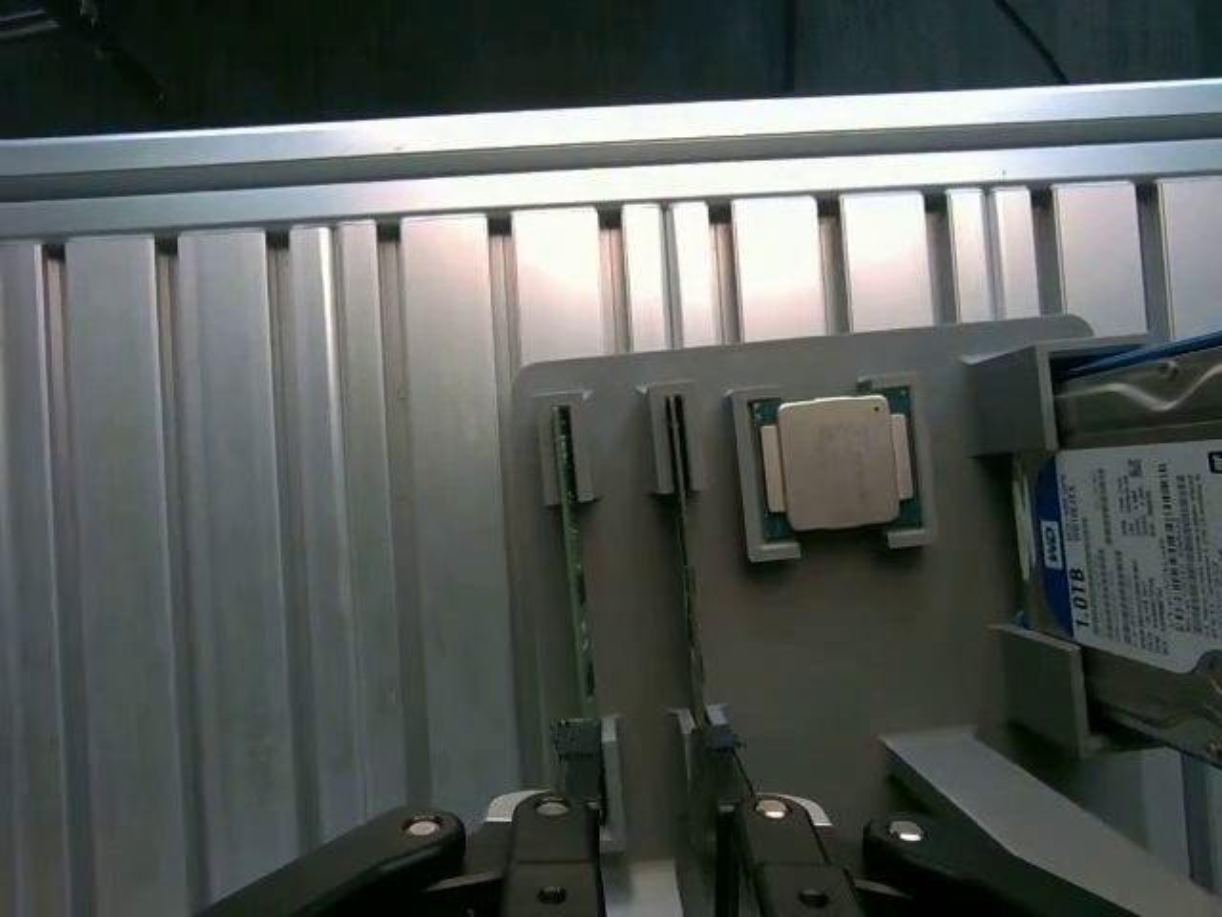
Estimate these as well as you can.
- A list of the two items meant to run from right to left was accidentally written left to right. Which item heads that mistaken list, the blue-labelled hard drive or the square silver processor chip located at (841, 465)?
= the square silver processor chip
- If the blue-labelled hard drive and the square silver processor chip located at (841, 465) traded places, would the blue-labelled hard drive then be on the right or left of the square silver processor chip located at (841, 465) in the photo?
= left
